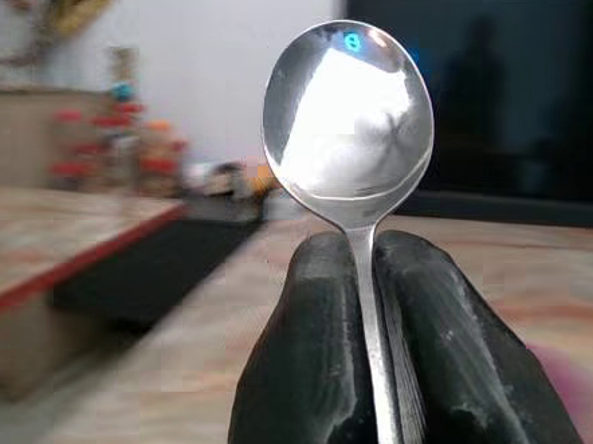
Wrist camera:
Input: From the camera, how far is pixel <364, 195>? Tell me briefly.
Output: Roughly 0.117 metres from the viewpoint.
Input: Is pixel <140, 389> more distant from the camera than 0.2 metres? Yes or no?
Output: Yes
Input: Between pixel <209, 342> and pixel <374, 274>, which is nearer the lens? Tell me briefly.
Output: It's pixel <374, 274>.
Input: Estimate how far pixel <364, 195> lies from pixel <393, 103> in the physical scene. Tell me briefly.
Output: Roughly 0.022 metres.
